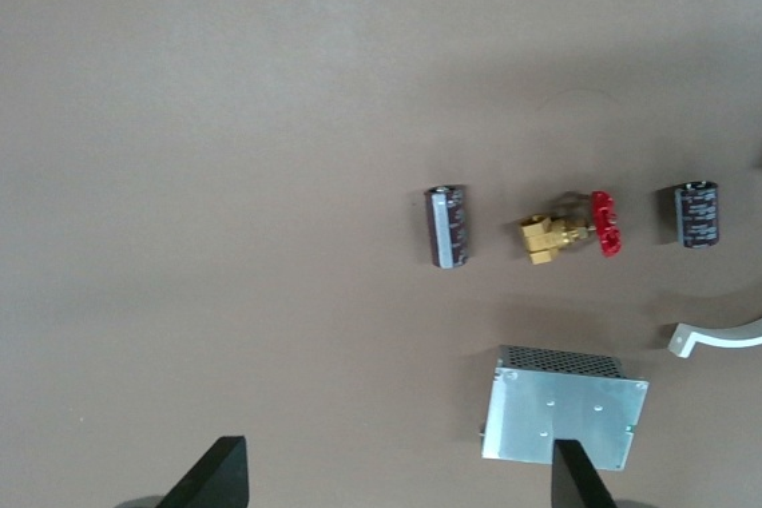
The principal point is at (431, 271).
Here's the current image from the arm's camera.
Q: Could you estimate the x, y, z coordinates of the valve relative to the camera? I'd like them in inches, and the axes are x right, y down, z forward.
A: (3.6, -1.2, 16.1)
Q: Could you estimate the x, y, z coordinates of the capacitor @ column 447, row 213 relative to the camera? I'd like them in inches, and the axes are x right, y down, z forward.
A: (0.5, -1.8, 15.8)
